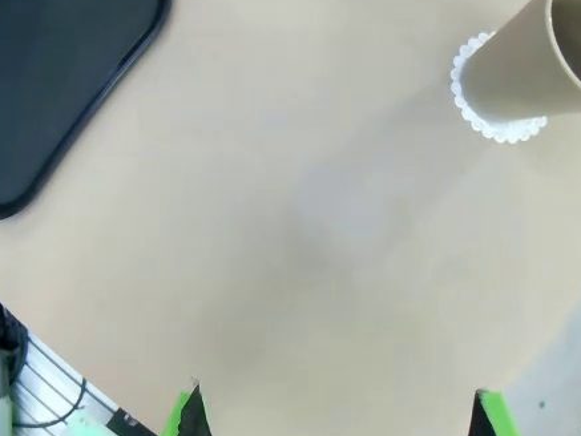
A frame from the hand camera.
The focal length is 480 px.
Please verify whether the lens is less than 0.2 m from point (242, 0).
No.
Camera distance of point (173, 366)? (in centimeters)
37.7 cm.
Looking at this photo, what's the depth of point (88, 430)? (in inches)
19.9 in.
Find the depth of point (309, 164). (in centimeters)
37.2 cm.
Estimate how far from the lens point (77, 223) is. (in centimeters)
36.8 cm.
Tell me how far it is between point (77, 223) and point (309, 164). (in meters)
0.192 m.
